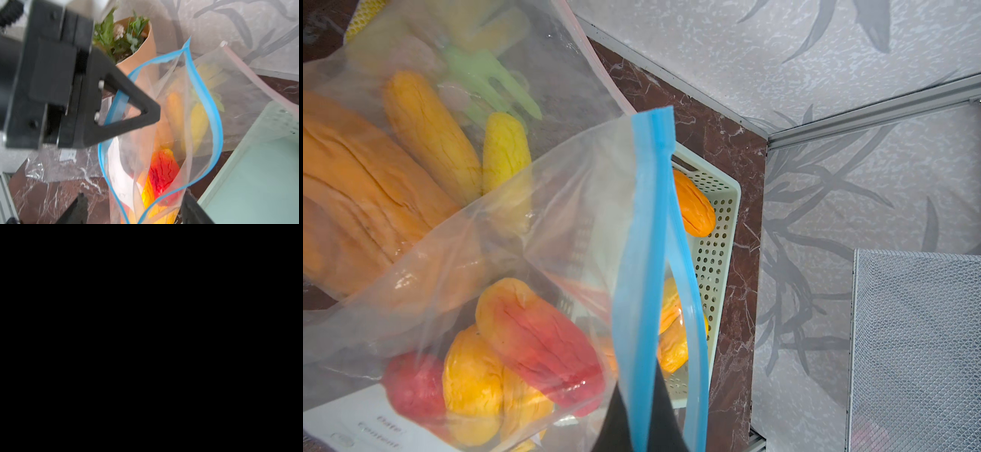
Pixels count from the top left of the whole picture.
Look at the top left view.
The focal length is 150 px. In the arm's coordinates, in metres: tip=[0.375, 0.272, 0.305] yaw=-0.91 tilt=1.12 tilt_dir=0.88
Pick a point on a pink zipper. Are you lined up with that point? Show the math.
Pink zipper: pixel (267, 88)
Spot straight below the gripper: (189, 219)
Error right in the picture ≈ 0.195 m
Error up in the picture ≈ 0.195 m
Picture right, in the arm's axes = (cos(yaw), sin(yaw)) = (cos(-0.91), sin(-0.91)) = (0.614, -0.790)
Picture up, in the arm's axes = (-sin(yaw), cos(yaw)) = (0.790, 0.614)
Move = error right × picture right + error up × picture up = 0.195 × (0.614, -0.790) + 0.195 × (0.790, 0.614) = (0.274, -0.034) m
New position = tip + move = (0.375, 0.272) + (0.274, -0.034) = (0.649, 0.238) m
Distance to move = √(0.274² + (-0.034)²) = 0.276 m
Lined up (within 0.02 m)? 0.276 ≥ 0.02, so no
